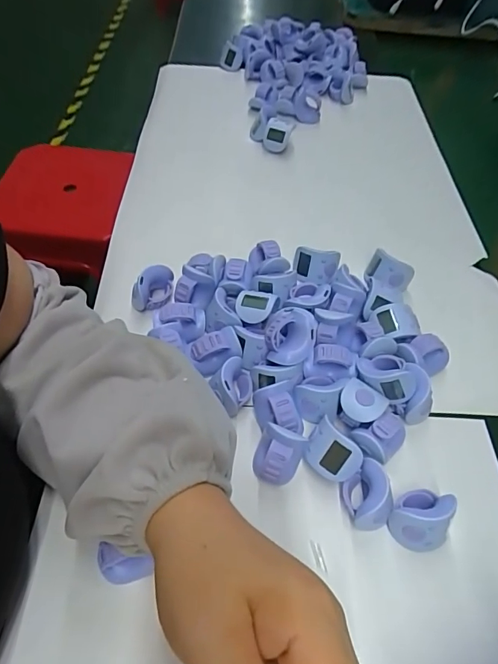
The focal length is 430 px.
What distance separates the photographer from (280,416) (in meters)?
0.291

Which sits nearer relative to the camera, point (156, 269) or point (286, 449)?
point (286, 449)

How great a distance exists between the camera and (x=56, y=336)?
261 mm

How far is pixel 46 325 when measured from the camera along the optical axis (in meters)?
0.266

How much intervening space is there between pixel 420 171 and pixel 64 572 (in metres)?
0.656

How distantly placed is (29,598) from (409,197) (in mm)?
700

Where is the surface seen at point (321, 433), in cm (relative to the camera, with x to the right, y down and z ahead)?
(4.7, 6.8, 28.6)

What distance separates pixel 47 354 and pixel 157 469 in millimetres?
106

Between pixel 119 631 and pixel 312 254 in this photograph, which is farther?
pixel 312 254

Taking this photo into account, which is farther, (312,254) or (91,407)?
(312,254)

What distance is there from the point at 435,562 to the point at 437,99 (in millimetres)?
961

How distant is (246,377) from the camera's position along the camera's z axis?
1.068 feet

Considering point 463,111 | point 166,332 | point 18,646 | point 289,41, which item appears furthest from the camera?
point 463,111

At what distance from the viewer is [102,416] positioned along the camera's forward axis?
9.10 inches

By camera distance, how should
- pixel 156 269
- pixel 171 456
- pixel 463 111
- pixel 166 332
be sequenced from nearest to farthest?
pixel 171 456 → pixel 166 332 → pixel 156 269 → pixel 463 111

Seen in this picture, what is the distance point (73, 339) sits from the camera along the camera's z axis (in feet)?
0.850

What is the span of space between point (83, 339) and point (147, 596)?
0.156 m

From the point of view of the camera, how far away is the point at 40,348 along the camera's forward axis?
256mm

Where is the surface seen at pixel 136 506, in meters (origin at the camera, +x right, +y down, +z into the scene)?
(-0.053, 0.082, 0.197)

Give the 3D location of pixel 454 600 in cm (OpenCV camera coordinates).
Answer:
(12.3, 16.1, 25.8)

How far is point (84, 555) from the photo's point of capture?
0.254 meters

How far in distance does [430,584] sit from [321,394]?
13.2 cm

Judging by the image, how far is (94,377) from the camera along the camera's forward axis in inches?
9.65
